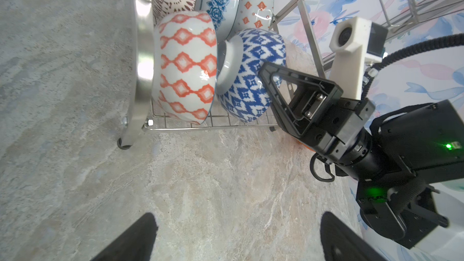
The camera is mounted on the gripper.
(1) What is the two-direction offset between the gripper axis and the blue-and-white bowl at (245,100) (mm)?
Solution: Move 7 mm right and 21 mm up.
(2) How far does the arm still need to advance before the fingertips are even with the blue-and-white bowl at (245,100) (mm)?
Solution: The blue-and-white bowl at (245,100): 120 mm.
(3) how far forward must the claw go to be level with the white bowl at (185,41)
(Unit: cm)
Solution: About 9.3 cm.
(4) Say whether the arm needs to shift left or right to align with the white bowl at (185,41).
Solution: My answer: left.
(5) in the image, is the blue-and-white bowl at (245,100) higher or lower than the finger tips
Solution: In the image, the blue-and-white bowl at (245,100) appears higher than the finger tips.
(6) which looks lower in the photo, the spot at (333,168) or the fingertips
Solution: In the photo, the fingertips appear lower than the spot at (333,168).
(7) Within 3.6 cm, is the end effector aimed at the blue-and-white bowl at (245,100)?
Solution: yes
